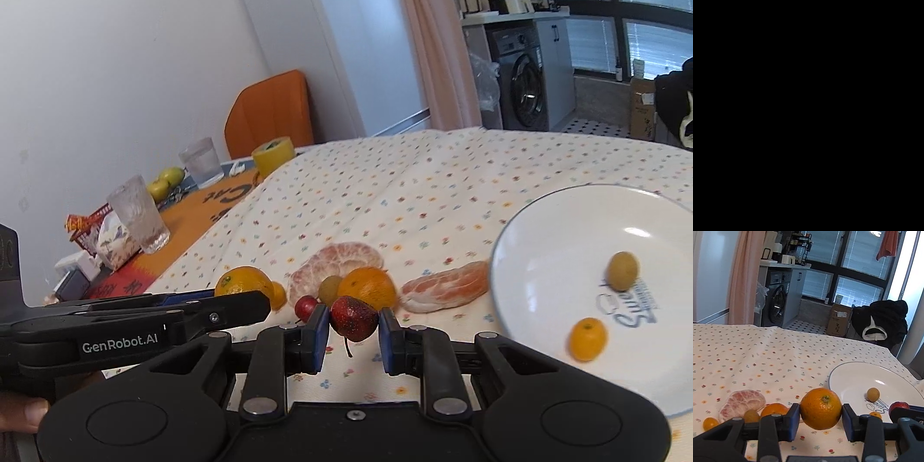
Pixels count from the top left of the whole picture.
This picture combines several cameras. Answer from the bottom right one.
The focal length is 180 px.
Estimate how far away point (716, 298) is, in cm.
91.1
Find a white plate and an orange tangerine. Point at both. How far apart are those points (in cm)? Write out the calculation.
White plate: at (896, 380), depth: about 38.5 cm
Orange tangerine: at (820, 408), depth: about 14.0 cm
Offset across the image: about 17.0 cm
Depth offset = 38.5 - 14.0 = 24.5 cm
Distance = sqrt(offset across the image^2 + depth offset^2) = sqrt(17.0^2 + 24.5^2) = 29.8 cm
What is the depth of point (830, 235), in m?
2.279
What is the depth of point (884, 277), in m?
2.397
